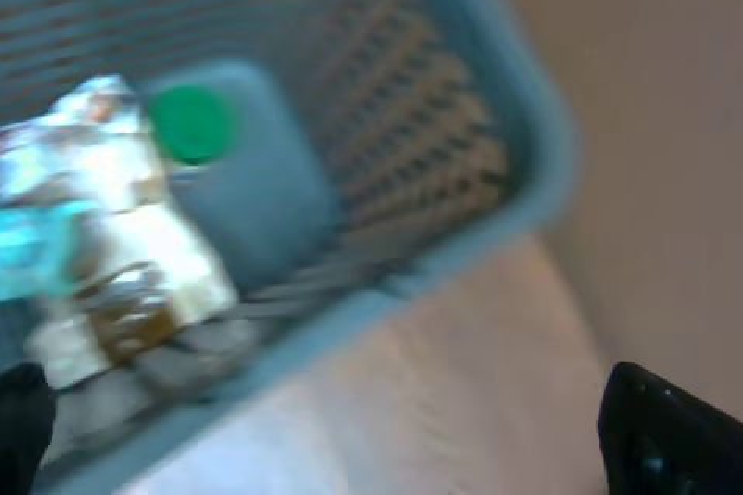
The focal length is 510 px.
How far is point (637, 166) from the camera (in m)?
0.555
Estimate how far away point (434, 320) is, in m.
0.577
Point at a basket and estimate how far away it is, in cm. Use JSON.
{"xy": [526, 89], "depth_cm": 31.8}
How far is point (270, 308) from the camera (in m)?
0.354
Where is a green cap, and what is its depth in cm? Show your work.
Position in the image: (189, 119)
Edges: (184, 85), (206, 164)
Apparent span = √((206 − 184)² + (164 − 85)²) = 82 px
Actual span ≈ 7.0 cm
Depth = focal length × actual span ÷ apparent span = 510 × 7.0 ÷ 82 = 43.5 cm
